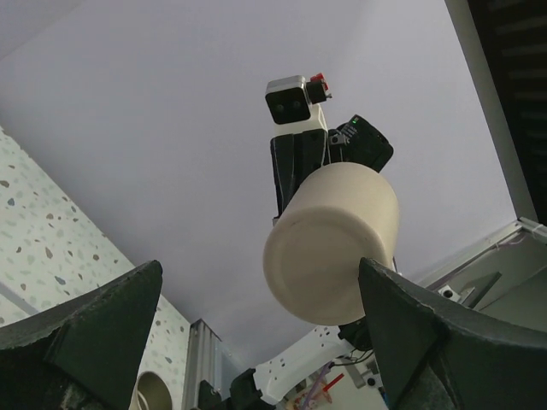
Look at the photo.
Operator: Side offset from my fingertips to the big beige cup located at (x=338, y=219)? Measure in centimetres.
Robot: 3.5 centimetres to the right.
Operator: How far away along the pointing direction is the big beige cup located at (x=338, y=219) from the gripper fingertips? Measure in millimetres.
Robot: 14 millimetres.
